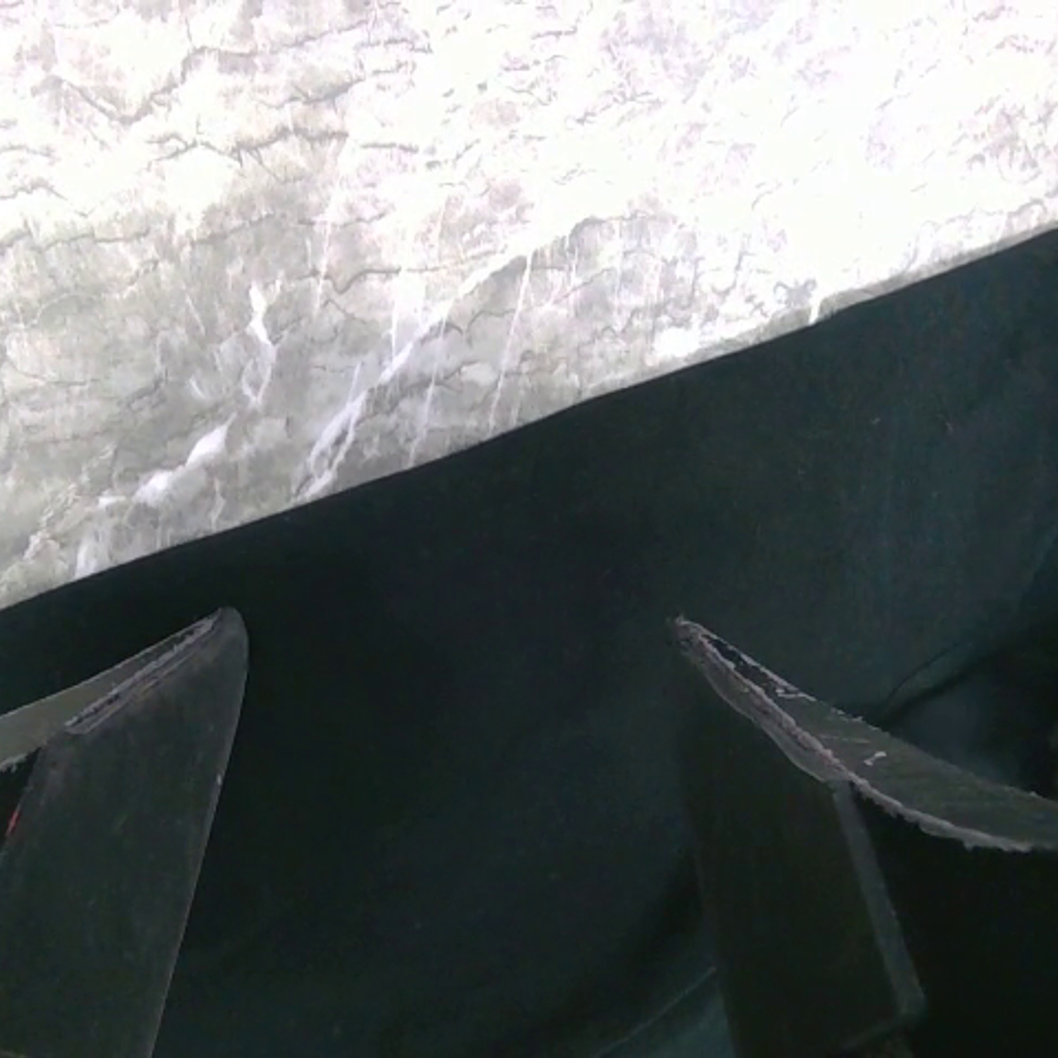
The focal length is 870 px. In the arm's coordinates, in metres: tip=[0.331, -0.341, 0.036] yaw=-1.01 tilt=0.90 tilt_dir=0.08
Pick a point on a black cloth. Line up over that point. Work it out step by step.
Black cloth: at (920, 501)
Going straight down, the gripper lands at: (403, 616)
Offset right in the image ≈ 0.147 m
Offset up in the image ≈ 0.019 m
Image right, in the arm's axes = (cos(yaw), sin(yaw)) = (cos(-1.01), sin(-1.01)) = (0.532, -0.847)
Image up, in the arm's axes = (-sin(yaw), cos(yaw)) = (0.847, 0.532)
Move = offset right * image right + offset up * image up = 0.147 * (0.532, -0.847) + 0.019 * (0.847, 0.532) = (0.094, -0.114) m
Goal = tip + move = (0.331, -0.341) + (0.094, -0.114) = (0.425, -0.455) m
Length of the move = sqrt(0.094^2 + (-0.114)^2) = 0.148 m
Lined up to begin with (within 0.02 m)? 0.148 >= 0.02, so no
